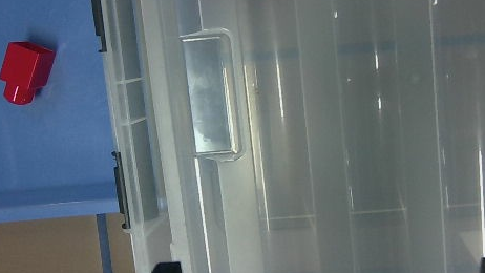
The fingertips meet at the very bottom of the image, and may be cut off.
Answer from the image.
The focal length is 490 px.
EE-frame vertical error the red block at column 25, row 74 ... 4.3 cm up
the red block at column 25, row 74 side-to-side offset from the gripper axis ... 26.7 cm to the left
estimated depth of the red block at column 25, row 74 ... 46.3 cm
